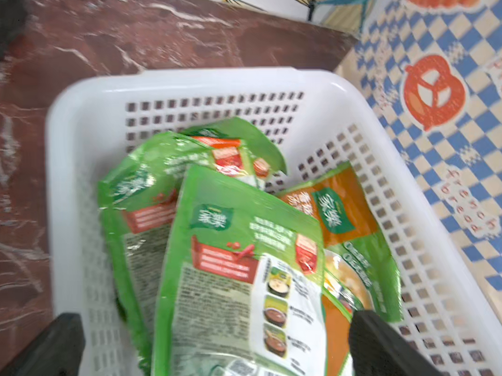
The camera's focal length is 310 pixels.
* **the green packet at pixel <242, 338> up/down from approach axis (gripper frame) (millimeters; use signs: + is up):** -91
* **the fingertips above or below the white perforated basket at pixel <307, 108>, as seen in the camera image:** below
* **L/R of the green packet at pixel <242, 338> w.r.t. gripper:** right
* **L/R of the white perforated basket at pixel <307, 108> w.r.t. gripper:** right
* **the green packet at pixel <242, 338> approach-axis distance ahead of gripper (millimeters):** 56
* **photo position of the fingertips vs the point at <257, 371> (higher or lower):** higher
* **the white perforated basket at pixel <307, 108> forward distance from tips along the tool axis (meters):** 0.21
